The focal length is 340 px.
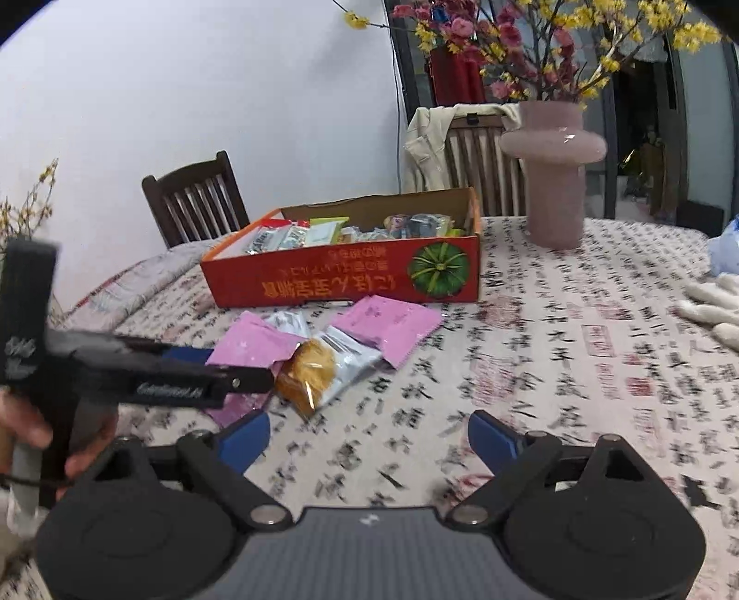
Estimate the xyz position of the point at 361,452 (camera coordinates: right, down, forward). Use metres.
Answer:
(-0.007, 0.075, 0.206)

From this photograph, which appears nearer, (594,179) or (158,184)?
(158,184)

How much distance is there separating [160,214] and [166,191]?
0.078 meters

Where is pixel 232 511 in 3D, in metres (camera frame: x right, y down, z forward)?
(-0.027, 0.034, 0.055)

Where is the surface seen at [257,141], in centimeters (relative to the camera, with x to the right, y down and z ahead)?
(-51.5, -85.6, 130.9)

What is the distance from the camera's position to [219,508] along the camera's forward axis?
54 mm

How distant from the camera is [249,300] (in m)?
0.399

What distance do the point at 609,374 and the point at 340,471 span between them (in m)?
0.208

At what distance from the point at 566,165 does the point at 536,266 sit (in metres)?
0.141

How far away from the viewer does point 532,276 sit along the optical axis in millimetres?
353

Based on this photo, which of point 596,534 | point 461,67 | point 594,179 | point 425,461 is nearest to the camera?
point 596,534

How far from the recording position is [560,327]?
27.1 cm

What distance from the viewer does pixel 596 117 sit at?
1.414m

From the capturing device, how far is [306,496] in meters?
0.184

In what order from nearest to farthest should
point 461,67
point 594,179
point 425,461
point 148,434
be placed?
point 425,461
point 148,434
point 461,67
point 594,179

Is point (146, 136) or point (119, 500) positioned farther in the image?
point (146, 136)

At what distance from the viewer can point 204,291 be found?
0.483 m

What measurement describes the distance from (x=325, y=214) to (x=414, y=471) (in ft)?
1.515

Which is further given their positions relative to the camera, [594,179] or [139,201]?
[594,179]

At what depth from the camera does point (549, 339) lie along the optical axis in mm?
263

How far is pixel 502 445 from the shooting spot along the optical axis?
99mm

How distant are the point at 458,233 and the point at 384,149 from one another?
1505 millimetres

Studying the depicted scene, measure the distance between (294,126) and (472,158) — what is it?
104.7 centimetres
